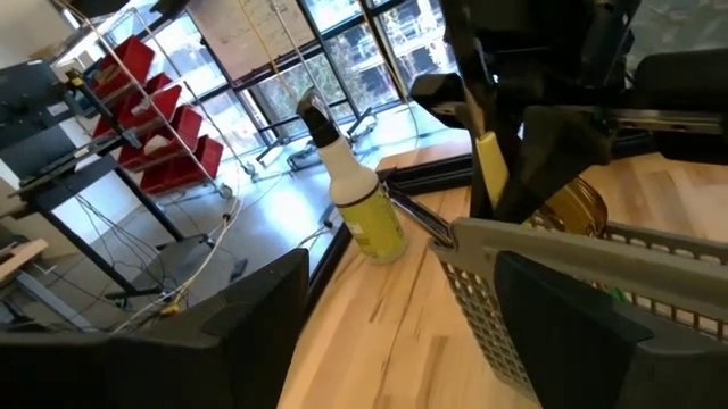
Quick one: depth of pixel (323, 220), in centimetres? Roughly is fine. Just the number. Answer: 255
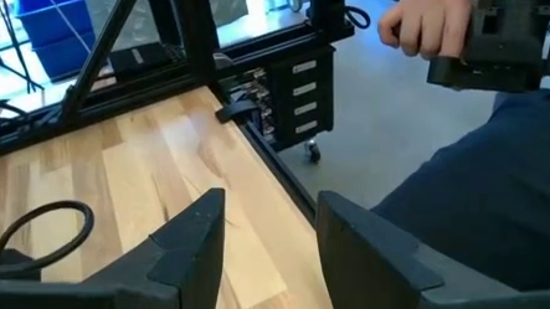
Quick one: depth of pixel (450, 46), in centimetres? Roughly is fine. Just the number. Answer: 37
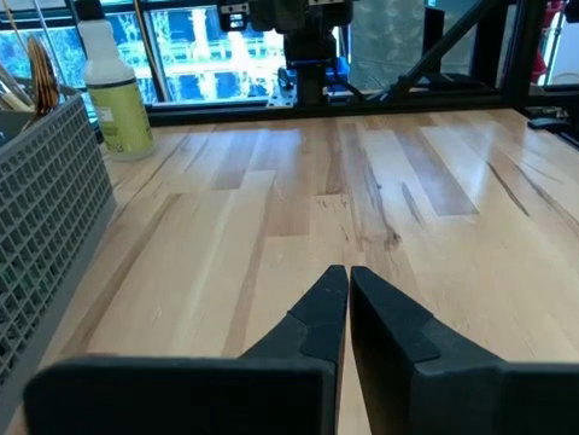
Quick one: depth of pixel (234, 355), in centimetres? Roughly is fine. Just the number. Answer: 28
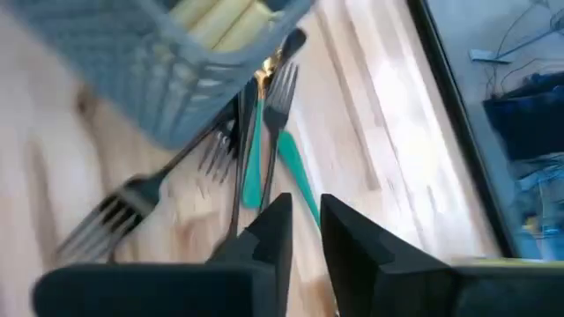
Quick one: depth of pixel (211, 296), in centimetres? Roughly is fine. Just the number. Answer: 3
